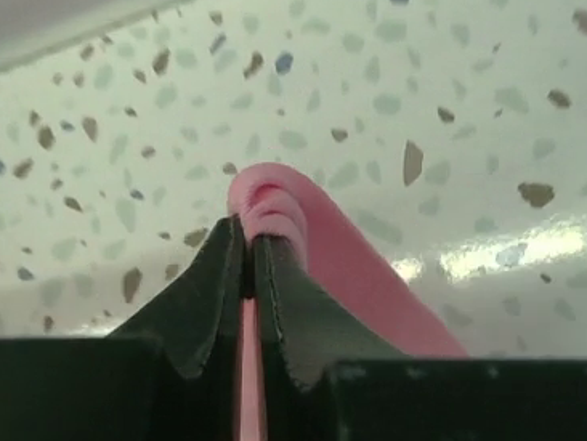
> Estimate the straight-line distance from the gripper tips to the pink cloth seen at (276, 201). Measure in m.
0.011m
